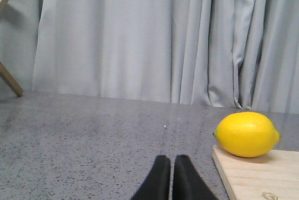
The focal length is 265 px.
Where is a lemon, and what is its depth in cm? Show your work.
Position in the image: (246, 133)
Edges: (226, 150), (267, 118)
Span in pixels = √((267 − 226)² + (150 − 118)²) = 52 px
Real span ≈ 7.5 cm
Distance = focal length × real span / span in pixels = 265 × 7.5 / 52 = 38.2 cm
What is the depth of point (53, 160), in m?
0.377
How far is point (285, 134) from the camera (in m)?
0.588
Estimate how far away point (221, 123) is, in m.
0.406
